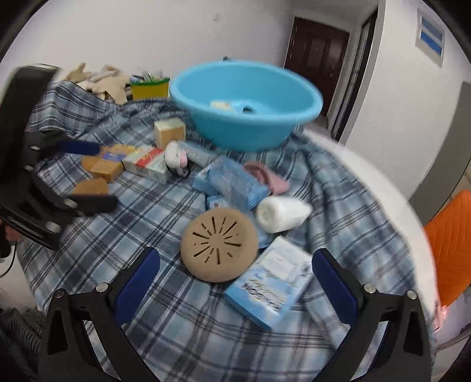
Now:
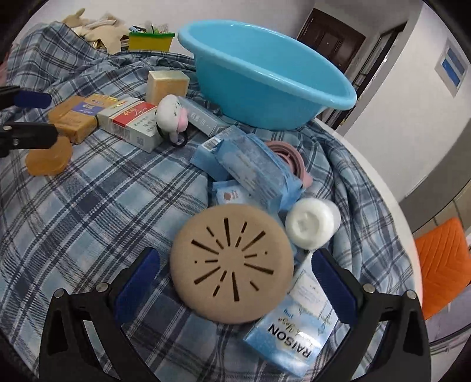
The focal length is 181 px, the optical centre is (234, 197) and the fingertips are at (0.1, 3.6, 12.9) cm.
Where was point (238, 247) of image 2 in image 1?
[221, 233]
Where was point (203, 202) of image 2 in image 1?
[202, 211]
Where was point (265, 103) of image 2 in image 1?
[245, 134]
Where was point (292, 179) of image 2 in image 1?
[256, 187]
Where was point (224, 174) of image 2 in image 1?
[215, 191]
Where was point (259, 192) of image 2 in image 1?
[235, 198]
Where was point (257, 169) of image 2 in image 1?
[231, 184]
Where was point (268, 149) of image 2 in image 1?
[240, 169]
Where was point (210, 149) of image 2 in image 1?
[204, 176]
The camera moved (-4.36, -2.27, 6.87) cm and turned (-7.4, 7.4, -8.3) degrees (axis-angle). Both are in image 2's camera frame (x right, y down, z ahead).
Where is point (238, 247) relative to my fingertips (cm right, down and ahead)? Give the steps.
Match in image 1: (221, 233)
Lens distortion: small
Without the rotation = (221, 233) rotated by (7.4, -7.4, 8.3) degrees = (194, 206)
Disparity in x = 194 - 238 = -44 px
Pixels from centre = 194 - 234 = -40 px
Depth = (focal length * move right - pixels from centre * move ahead) / disparity = (181 * (-4.36) - (-40) * 6.87) / (-44) = (-789.16 - (-274.8)) / (-44) = -514.36 / (-44) = 11.7 cm
Right of the camera = (x - centre x) * depth / focal length = (238 - 234) * 11.7 / 181 = 0.3 cm
Down from the camera = (y - centre y) * depth / focal length = (247 - 197) * 11.7 / 181 = 3.2 cm
Offset = (right, down, depth) - fingertips = (0.3, 3.2, 11.7) - (0.1, 3.6, 12.9) = (0.2, -0.4, -1.2) cm
Would the fingertips close on that exact spot? yes
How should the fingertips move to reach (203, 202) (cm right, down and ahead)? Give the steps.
Match in image 1: (202, 211)
Lens distortion: small
Without the rotation = (202, 211) rotated by (7.4, -7.4, 8.3) degrees = (177, 181)
Disparity in x = 177 - 203 = -26 px
Pixels from centre = 177 - 234 = -57 px
Depth = (focal length * move right - pixels from centre * move ahead) / disparity = (181 * (-4.36) - (-57) * 6.87) / (-26) = (-789.16 - (-391.59)) / (-26) = -397.57 / (-26) = 15.3 cm
Right of the camera = (x - centre x) * depth / focal length = (203 - 234) * 15.3 / 181 = -2.6 cm
Down from the camera = (y - centre y) * depth / focal length = (202 - 197) * 15.3 / 181 = 0.4 cm
Offset = (right, down, depth) - fingertips = (-2.6, 0.4, 15.3) - (0.1, 3.6, 12.9) = (-2.7, -3.2, 2.4) cm
Would the fingertips close on that exact spot? no
